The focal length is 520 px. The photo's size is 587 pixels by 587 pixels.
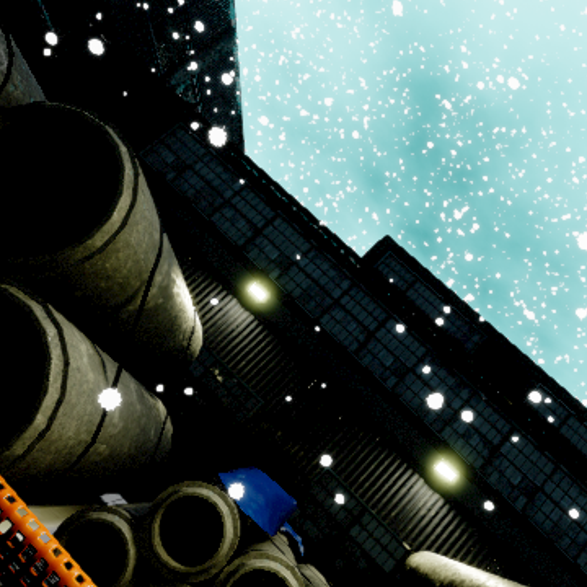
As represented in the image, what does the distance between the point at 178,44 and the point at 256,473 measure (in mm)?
20800

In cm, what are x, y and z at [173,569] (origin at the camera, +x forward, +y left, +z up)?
(537, 129, -298)

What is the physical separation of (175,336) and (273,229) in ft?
18.8

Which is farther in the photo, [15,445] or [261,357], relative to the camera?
[261,357]

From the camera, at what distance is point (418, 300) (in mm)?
16297

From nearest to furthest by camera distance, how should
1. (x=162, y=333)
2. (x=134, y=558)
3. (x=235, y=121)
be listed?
1. (x=134, y=558)
2. (x=162, y=333)
3. (x=235, y=121)

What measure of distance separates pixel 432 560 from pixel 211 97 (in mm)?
23414

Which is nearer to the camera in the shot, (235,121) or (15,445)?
(15,445)

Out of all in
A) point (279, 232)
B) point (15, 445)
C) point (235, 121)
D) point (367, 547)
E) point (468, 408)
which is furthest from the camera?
point (235, 121)

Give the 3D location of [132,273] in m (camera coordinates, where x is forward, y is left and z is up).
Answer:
(6.03, 1.85, 0.21)

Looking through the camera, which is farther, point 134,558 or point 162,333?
point 162,333

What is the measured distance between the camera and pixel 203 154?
14298 mm

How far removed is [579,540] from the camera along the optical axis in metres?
11.1

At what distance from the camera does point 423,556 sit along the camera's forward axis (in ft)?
33.4

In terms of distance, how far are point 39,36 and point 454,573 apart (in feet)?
57.2

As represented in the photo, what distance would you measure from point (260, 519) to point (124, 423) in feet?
6.95

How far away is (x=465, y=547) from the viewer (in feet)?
35.6

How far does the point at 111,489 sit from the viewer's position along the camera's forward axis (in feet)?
26.8

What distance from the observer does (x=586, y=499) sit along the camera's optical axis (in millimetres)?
11471

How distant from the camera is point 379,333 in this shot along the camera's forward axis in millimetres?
12686

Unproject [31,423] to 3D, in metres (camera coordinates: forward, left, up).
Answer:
(4.48, 2.30, -1.15)

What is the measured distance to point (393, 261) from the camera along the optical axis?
16756mm

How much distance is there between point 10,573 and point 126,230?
11.4 feet
